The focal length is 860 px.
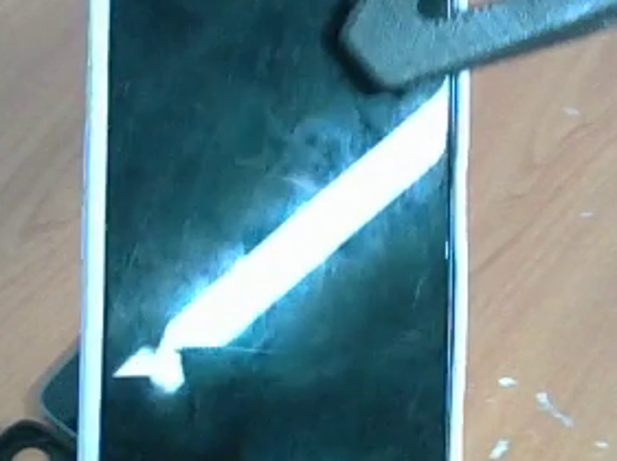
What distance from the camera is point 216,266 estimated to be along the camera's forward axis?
0.158 meters

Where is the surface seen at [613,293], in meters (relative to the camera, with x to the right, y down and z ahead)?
(0.153, 0.032, 0.443)

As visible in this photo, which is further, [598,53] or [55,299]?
[598,53]

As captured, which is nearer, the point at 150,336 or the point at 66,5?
the point at 150,336

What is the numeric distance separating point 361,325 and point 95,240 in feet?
0.173

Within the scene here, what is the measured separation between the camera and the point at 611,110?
0.519 m

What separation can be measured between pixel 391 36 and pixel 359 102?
1.4 centimetres

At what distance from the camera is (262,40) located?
16.3cm

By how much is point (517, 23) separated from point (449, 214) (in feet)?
0.129

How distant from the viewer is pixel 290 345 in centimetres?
16.1

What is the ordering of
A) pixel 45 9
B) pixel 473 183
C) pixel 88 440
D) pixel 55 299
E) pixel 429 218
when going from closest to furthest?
pixel 88 440 < pixel 429 218 < pixel 55 299 < pixel 473 183 < pixel 45 9

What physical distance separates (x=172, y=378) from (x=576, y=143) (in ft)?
1.301

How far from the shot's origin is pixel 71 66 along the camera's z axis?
502 millimetres

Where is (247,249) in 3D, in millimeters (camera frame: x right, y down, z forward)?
(-12, 4, 160)

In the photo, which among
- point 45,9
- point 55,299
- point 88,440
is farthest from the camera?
point 45,9

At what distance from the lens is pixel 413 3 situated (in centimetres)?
16.7

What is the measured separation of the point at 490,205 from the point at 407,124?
30.7 cm

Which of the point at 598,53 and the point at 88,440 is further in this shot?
the point at 598,53

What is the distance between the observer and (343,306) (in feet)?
0.541

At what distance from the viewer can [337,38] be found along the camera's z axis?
16.8 cm

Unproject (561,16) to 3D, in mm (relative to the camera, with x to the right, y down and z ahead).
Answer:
(49, -42, 173)

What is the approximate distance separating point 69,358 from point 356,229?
26.3cm

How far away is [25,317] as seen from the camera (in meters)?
0.403
